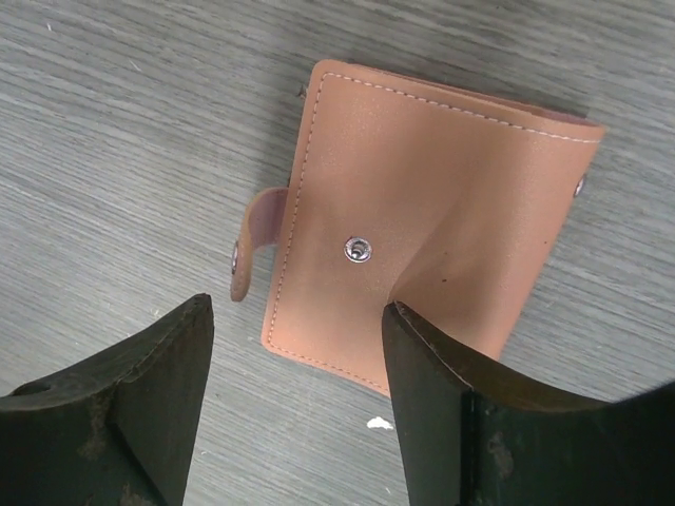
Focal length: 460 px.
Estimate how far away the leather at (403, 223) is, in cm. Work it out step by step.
Real size ≈ 7.7 cm
Edge pixels: (292, 173), (534, 283)
Size in the image = √((534 - 292)² + (283 - 173)²) = 266 px
Distance = focal length · real size / size in the image = 460 · 7.7 / 266 = 13.3 cm
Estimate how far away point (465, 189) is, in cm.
12.2
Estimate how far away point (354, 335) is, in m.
0.153
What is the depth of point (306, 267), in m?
0.148
